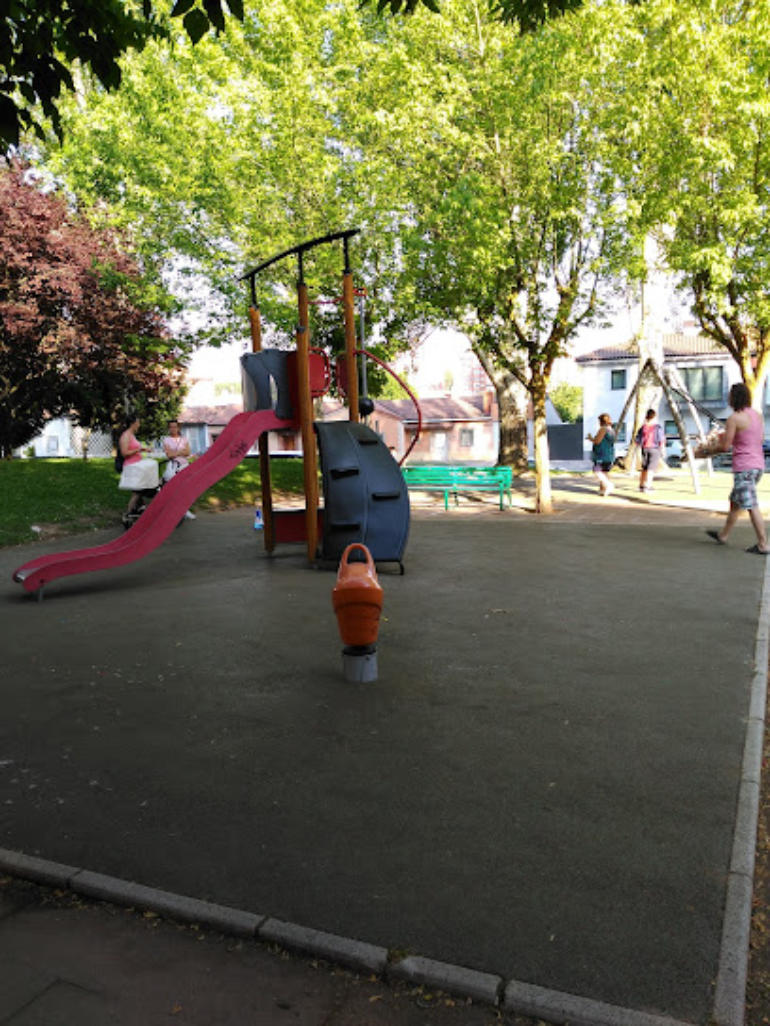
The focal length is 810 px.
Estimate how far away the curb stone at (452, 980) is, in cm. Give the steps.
Opposite edges: (389, 964), (500, 993)
True span ≈ 36.6 cm
Apparent span = √((500 - 389)² + (993 - 964)²) = 115 px
Distance from the camera = focal length · true span / apparent span = 810 · 36.6 / 115 = 257.8 cm
